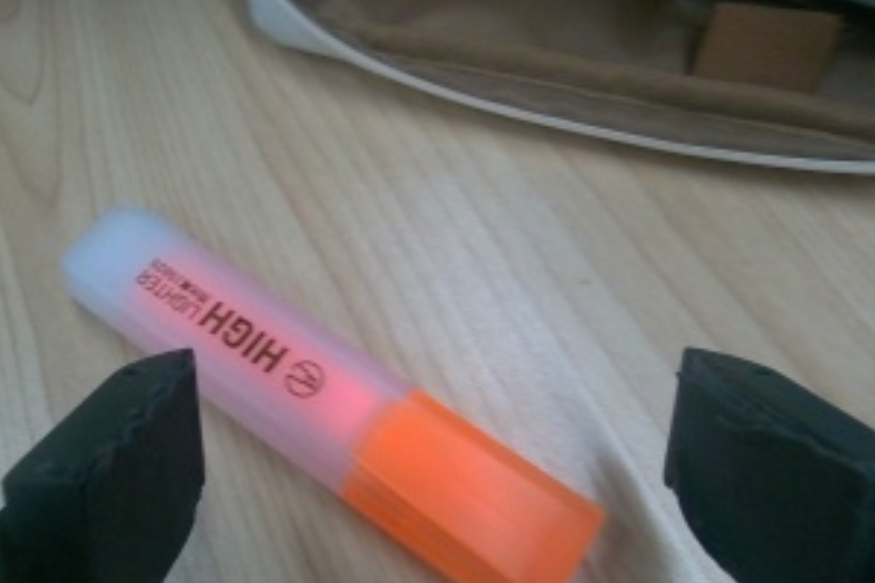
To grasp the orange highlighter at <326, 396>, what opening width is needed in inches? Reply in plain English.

Probably around 1.0 inches.

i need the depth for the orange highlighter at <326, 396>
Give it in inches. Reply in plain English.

Close to 4.6 inches.

